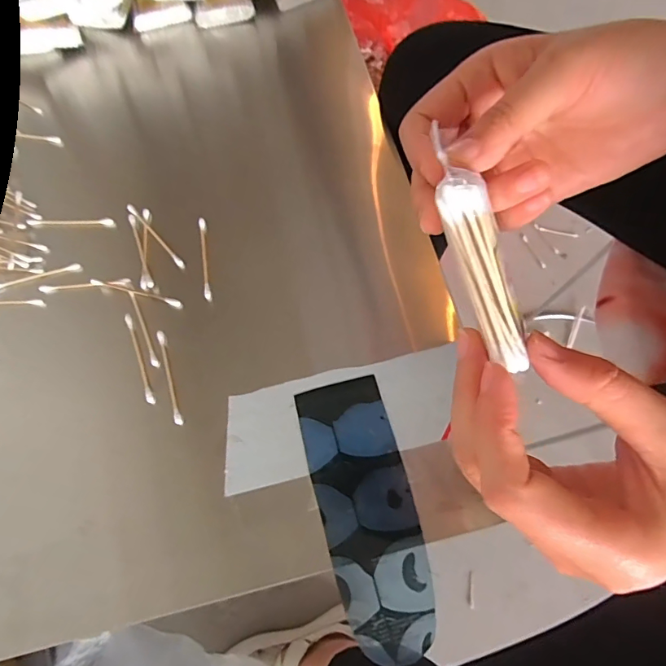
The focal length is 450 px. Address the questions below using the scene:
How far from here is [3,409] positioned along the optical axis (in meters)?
0.333

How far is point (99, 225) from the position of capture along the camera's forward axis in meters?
0.377

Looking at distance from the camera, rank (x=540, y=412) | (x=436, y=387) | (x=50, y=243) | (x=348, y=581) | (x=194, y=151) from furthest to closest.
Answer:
1. (x=540, y=412)
2. (x=194, y=151)
3. (x=50, y=243)
4. (x=436, y=387)
5. (x=348, y=581)

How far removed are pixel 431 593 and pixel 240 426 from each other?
16.4 centimetres

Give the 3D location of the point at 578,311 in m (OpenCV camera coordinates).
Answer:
(0.435, -0.038, 0.806)

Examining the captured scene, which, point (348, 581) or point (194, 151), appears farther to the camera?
point (194, 151)

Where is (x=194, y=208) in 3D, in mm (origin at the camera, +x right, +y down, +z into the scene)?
(-164, -148, 538)

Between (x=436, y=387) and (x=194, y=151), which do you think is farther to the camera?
(x=194, y=151)

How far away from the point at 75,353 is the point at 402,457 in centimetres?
25.6

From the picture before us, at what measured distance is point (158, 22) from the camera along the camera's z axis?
44.5 centimetres

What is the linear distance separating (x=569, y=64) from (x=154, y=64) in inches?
18.02

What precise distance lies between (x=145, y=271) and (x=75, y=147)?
9.05 inches

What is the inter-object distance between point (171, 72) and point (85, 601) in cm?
49.5

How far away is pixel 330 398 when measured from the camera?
32.3 centimetres

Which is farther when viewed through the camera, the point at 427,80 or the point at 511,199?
the point at 427,80

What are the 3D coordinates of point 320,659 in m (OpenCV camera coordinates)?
(-0.015, 0.397, 0.552)

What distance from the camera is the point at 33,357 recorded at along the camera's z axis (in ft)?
1.135

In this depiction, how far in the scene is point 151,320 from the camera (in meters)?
0.345

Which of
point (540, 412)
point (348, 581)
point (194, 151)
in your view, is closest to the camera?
point (348, 581)

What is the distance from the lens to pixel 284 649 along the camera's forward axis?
23.71 inches

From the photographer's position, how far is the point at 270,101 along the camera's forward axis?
52.7 centimetres

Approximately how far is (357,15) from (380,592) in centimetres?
80.3

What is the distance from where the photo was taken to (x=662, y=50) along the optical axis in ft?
0.580
